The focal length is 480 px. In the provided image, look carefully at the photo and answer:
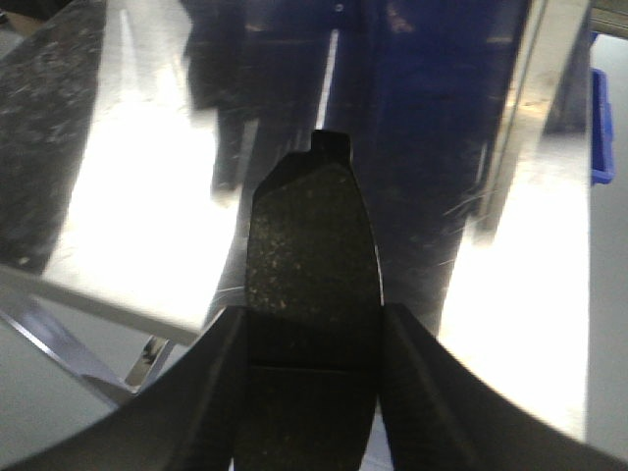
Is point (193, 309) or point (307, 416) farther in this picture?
point (193, 309)

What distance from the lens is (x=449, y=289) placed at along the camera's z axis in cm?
32.9

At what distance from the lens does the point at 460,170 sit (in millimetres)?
407

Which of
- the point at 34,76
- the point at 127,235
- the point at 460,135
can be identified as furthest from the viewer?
the point at 34,76

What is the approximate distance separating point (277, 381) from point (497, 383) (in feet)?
0.678

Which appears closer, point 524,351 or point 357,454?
point 357,454

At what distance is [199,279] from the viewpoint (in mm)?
341

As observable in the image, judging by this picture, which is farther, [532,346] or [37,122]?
[37,122]

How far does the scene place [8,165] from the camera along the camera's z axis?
43.7cm

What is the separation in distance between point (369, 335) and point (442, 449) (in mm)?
50

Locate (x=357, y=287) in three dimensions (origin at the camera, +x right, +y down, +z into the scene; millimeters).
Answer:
(11, 17, 120)

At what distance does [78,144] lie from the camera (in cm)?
43.3

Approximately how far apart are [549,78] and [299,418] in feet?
1.564

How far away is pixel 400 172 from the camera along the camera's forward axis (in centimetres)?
41.4

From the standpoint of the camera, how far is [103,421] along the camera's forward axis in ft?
0.234

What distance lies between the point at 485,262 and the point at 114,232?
275mm

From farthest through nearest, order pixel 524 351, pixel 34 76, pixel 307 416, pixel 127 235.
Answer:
pixel 34 76 > pixel 127 235 > pixel 524 351 > pixel 307 416

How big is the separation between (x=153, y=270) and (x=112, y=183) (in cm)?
10.0

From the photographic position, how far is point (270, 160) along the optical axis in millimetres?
435

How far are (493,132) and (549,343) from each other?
0.205m

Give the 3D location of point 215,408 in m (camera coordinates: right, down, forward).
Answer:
(-0.016, 0.032, 0.080)

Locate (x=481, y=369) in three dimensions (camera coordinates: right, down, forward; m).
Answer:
(0.100, 0.090, 0.290)

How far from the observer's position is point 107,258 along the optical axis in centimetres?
35.2
